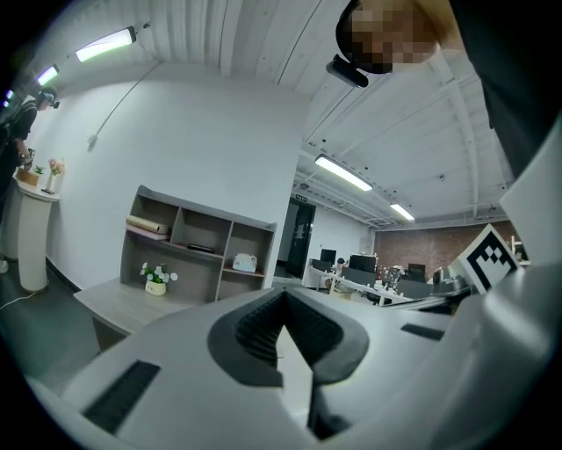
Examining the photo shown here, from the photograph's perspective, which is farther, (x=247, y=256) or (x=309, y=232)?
(x=309, y=232)

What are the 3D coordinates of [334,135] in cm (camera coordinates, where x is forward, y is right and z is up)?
(173.3, 80.7, 137.0)

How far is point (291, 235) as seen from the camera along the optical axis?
454.5 centimetres

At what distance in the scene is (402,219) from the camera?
3.96 m

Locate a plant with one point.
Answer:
(156,279)

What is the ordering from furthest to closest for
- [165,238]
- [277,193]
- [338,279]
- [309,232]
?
[309,232] → [338,279] → [277,193] → [165,238]

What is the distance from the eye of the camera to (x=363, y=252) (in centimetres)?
495.1

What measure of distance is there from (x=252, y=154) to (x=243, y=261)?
751 mm

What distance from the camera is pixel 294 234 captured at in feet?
15.16

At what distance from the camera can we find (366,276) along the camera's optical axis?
2.09 metres

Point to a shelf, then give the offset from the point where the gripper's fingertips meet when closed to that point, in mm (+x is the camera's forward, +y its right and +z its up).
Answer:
[198,246], offset (547, -469, -67)

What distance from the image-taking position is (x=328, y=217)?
14.750 feet

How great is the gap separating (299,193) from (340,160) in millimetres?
1453

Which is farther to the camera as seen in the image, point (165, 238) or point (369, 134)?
point (369, 134)

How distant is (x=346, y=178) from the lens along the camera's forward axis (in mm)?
2017

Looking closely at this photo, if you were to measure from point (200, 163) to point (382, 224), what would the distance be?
6318 millimetres

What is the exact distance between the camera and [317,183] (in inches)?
117.11

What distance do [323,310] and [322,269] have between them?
3659mm

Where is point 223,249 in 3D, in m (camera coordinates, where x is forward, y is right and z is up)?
(0.787, -0.365, -0.153)
